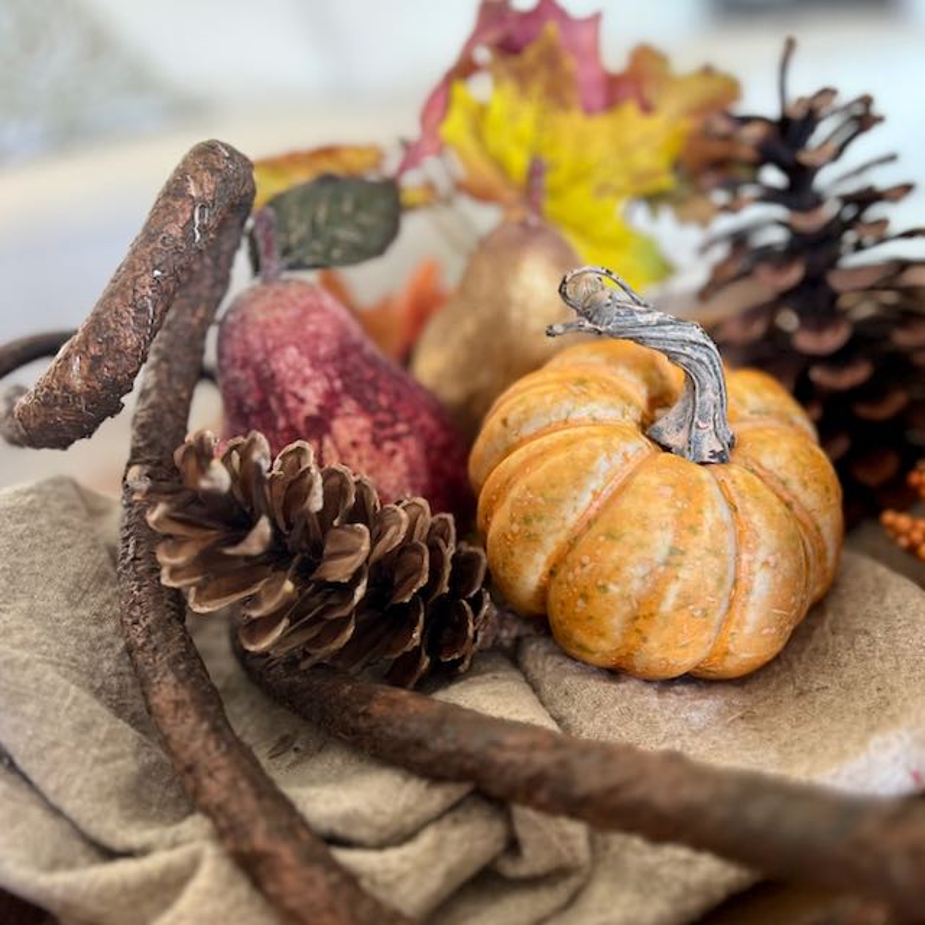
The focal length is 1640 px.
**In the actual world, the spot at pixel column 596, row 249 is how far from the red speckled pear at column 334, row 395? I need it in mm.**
132 mm.

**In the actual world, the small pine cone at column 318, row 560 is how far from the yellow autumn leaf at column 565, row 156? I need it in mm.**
184 mm.

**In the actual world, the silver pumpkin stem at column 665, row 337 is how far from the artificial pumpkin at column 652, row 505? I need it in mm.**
38 mm.

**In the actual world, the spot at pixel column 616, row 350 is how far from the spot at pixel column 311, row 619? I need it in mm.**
103 mm.

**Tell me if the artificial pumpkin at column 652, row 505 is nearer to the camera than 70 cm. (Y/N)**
Y.

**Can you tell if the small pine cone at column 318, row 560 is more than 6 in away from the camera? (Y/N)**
Y.

